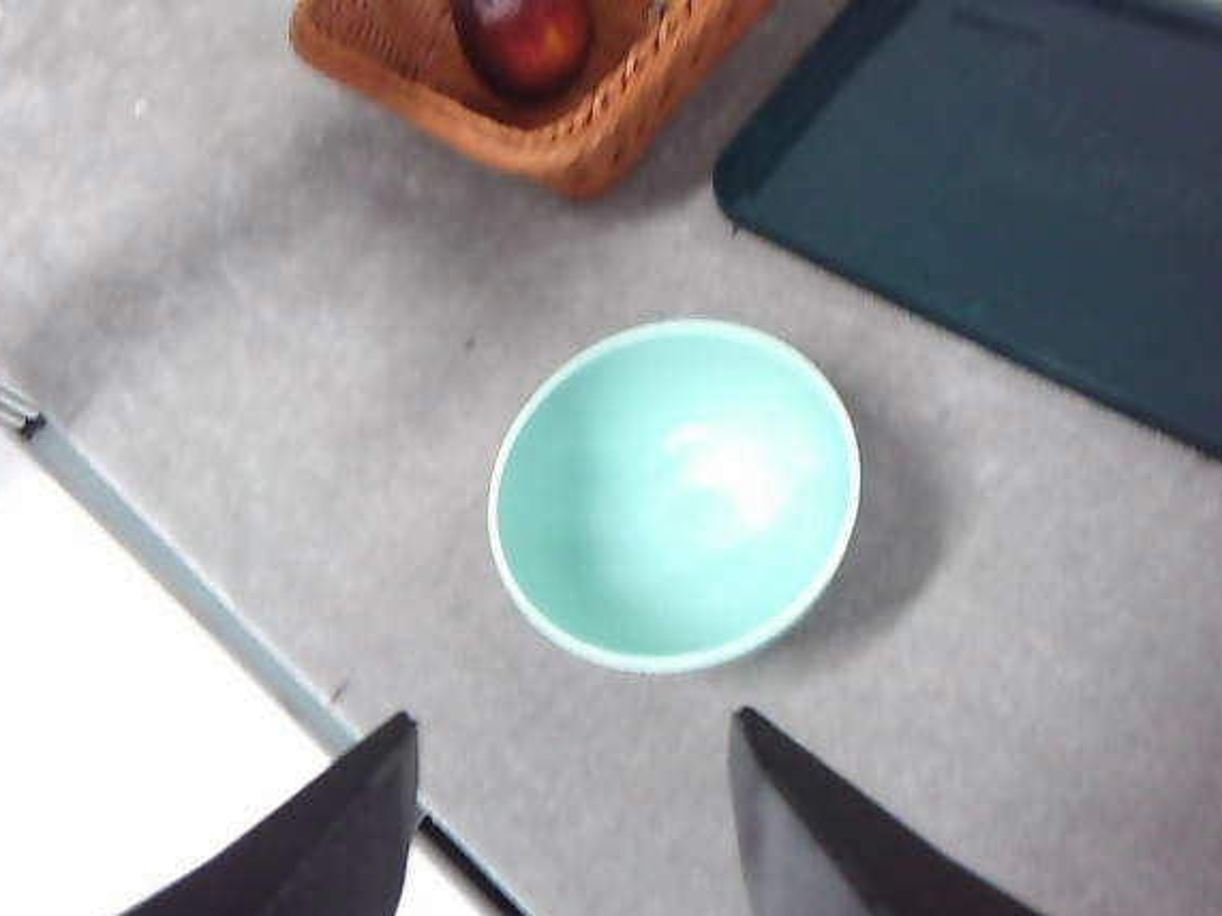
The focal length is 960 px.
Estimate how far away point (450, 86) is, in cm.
47.8
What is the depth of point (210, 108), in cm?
54.3
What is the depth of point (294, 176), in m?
0.50
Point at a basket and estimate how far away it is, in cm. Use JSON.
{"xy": [574, 118], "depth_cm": 36.8}
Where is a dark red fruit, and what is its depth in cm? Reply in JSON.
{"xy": [527, 39], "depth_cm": 42.0}
